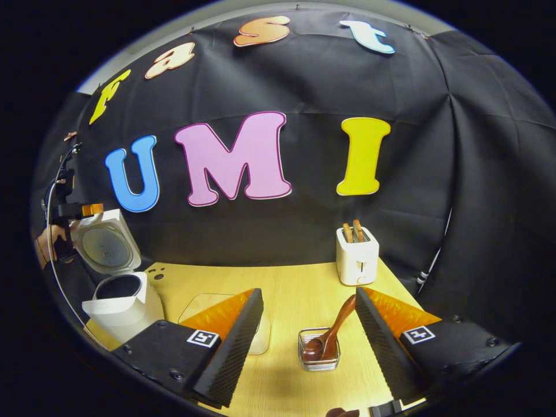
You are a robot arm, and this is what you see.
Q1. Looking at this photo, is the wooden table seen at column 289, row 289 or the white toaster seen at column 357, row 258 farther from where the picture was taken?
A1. wooden table

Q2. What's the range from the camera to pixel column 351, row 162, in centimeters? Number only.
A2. 53.6

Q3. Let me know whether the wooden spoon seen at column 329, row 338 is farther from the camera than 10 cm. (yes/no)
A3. yes

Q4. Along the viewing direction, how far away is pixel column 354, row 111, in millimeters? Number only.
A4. 463

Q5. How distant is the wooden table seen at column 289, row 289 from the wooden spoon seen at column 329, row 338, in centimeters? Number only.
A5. 33.3

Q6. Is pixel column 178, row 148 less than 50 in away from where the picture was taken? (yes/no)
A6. yes

